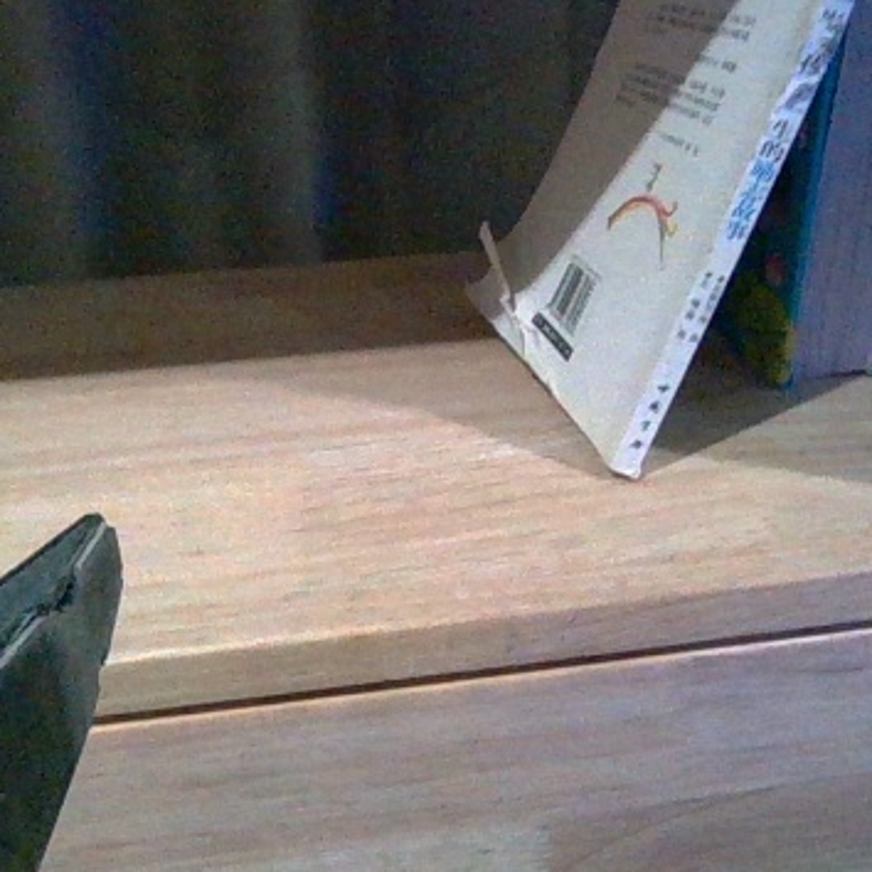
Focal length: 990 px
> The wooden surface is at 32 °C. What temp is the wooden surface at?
32 °C
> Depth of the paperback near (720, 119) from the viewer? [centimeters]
~28.0 centimeters
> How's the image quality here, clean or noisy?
It's grainy and a bit soft, with small text hard to read.
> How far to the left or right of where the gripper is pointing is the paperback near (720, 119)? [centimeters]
Right by 7.7 centimeters
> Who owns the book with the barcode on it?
Can't tell from the photo.
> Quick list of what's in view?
A leaning white book, a blue-edged book or similar item behind it, a light wood surface, a dark backdrop and a dark gripper finger.
